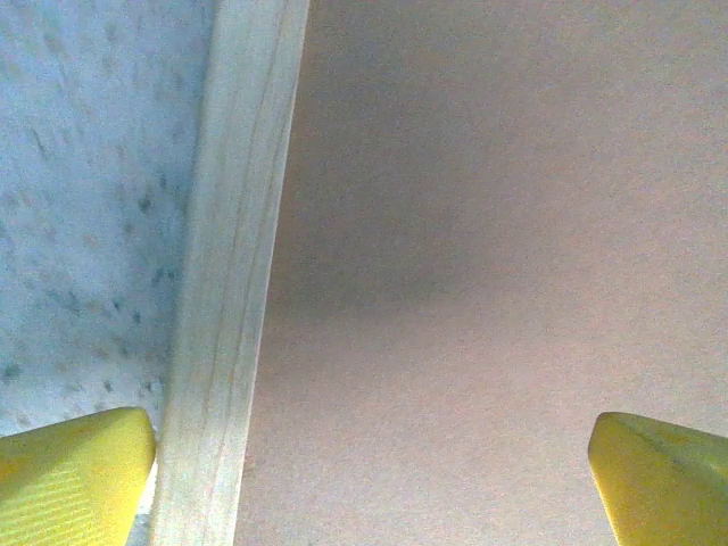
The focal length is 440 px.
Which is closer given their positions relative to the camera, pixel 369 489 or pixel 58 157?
pixel 58 157

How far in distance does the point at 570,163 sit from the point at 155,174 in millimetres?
118

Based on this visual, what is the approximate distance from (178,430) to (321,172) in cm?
7.5

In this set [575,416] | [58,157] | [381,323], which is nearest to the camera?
[58,157]

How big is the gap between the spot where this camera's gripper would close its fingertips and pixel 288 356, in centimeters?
4.0

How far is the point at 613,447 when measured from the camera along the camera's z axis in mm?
85

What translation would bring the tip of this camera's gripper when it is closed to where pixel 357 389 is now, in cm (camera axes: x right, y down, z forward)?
(-0.3, 0.0, 3.6)

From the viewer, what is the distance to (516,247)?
0.443 feet

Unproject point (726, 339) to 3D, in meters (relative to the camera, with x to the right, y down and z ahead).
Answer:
(0.136, 0.025, 0.164)

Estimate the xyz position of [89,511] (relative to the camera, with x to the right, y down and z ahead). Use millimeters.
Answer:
(-47, 40, 74)

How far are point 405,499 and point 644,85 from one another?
150mm

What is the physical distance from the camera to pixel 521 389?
0.467 feet

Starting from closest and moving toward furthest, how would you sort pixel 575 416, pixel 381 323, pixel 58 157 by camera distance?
1. pixel 58 157
2. pixel 381 323
3. pixel 575 416

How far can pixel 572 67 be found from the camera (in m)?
0.130

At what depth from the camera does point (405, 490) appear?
5.39 inches

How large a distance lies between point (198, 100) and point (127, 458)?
81mm

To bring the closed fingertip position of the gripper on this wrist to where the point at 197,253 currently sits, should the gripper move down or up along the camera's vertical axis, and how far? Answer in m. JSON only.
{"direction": "up", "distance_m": 0.039}

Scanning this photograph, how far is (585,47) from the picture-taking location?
0.129 meters

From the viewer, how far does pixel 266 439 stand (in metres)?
0.125

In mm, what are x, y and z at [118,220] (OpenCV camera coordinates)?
(-59, -12, 105)

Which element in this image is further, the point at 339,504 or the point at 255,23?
the point at 339,504

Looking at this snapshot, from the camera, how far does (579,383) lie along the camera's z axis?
0.487ft

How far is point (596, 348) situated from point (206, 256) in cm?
12.7

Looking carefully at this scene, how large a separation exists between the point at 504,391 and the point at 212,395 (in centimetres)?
8.9

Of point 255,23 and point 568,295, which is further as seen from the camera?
point 568,295

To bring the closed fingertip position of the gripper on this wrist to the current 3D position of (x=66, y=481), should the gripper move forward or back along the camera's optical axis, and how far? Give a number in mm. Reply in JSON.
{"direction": "back", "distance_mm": 24}

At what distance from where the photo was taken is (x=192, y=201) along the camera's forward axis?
0.108 meters
